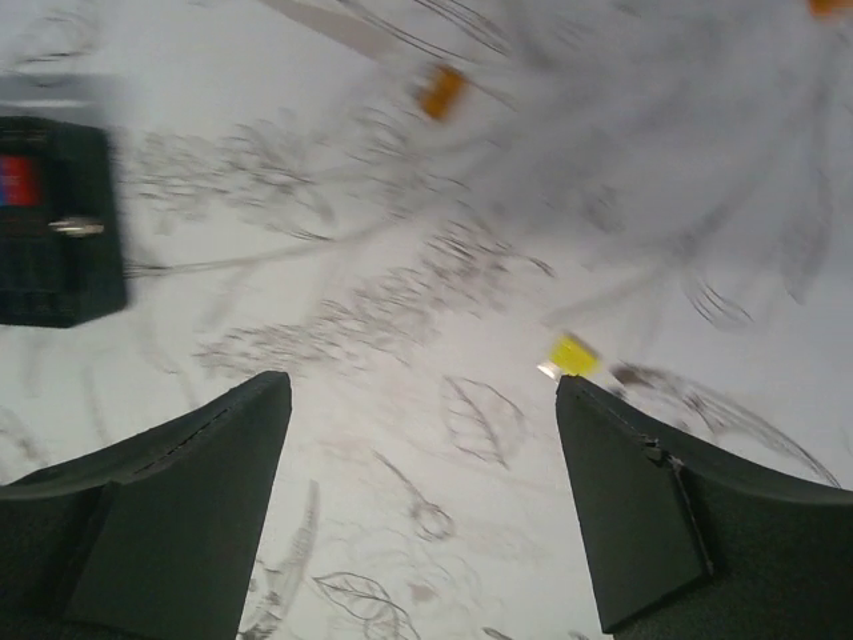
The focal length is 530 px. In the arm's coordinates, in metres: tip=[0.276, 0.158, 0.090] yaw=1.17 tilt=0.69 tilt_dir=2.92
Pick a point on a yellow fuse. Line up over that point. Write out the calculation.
Yellow fuse: pixel (569, 359)
Going straight down, the gripper lands at: (446, 325)
Error right in the picture ≈ 0.053 m
Error up in the picture ≈ -0.013 m
Picture right, in the arm's axes = (cos(yaw), sin(yaw)) = (cos(1.17), sin(1.17)) = (0.390, 0.921)
Picture up, in the arm's axes = (-sin(yaw), cos(yaw)) = (-0.921, 0.390)
Move = error right * picture right + error up * picture up = 0.053 * (0.390, 0.921) + (-0.013) * (-0.921, 0.390) = (0.033, 0.044) m
Goal = tip + move = (0.276, 0.158) + (0.033, 0.044) = (0.309, 0.202) m
Length of the move = sqrt(0.033^2 + 0.044^2) = 0.055 m
Lined up already (within 0.02 m)? 0.055 >= 0.02, so no
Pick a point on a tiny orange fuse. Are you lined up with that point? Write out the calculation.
Tiny orange fuse: pixel (443, 94)
Going straight down, the gripper lands at: (446, 325)
Error right in the picture ≈ -0.001 m
Error up in the picture ≈ 0.095 m
Picture right, in the arm's axes = (cos(yaw), sin(yaw)) = (cos(1.17), sin(1.17)) = (0.390, 0.921)
Picture up, in the arm's axes = (-sin(yaw), cos(yaw)) = (-0.921, 0.390)
Move = error right * picture right + error up * picture up = -0.001 * (0.390, 0.921) + 0.095 * (-0.921, 0.390) = (-0.088, 0.036) m
Goal = tip + move = (0.276, 0.158) + (-0.088, 0.036) = (0.188, 0.194) m
Length of the move = sqrt((-0.088)^2 + 0.036^2) = 0.095 m
Lined up (within 0.02 m)? 0.095 >= 0.02, so no
